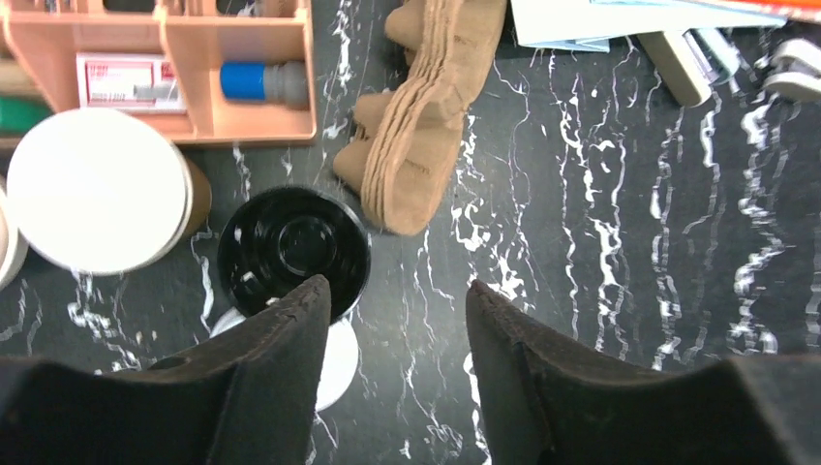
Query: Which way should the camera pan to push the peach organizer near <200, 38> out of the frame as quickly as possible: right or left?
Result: Right
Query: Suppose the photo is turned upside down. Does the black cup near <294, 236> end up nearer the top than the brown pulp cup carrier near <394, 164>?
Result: Yes
